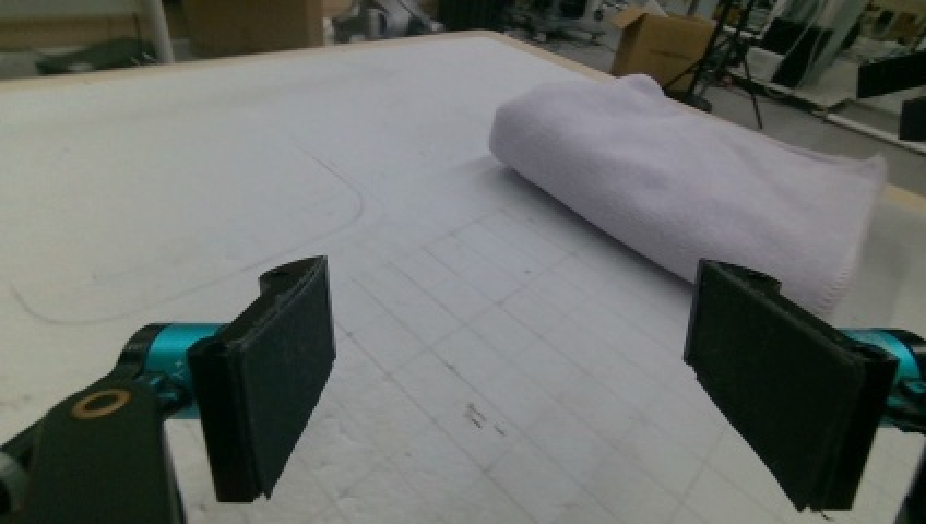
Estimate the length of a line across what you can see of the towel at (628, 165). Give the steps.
True size ~ 18.5 cm
Edges: (496, 119), (859, 245)
Size in the image = sqrt((859 - 496)**2 + (245 - 119)**2) = 384 px
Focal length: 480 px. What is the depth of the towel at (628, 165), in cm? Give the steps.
Depth = focal length * true size / size in the image = 480 * 18.5 / 384 = 23.1 cm
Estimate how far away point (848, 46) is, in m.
3.162
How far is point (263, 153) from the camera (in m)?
0.274
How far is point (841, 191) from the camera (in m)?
0.267
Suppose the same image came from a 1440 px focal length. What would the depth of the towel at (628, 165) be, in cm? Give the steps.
Depth = focal length * true size / size in the image = 1440 * 18.5 / 384 = 69.4 cm
